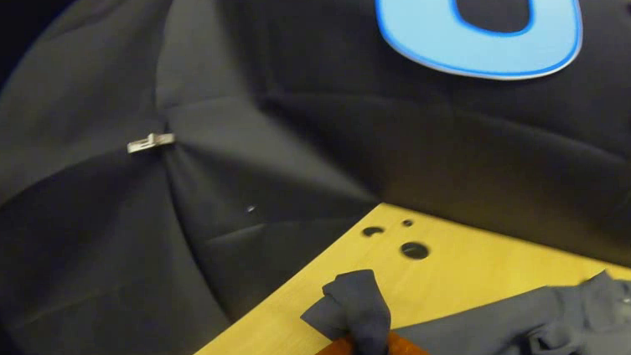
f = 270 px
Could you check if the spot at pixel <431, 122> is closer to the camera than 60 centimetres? yes
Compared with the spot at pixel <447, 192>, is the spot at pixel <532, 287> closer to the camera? yes
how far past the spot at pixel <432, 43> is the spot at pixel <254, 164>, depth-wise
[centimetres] 29.0 centimetres
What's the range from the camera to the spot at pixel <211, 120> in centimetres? 58.0 centimetres
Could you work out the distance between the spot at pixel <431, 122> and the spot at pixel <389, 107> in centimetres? 7.5 centimetres
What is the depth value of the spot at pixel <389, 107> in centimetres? 41.9 centimetres
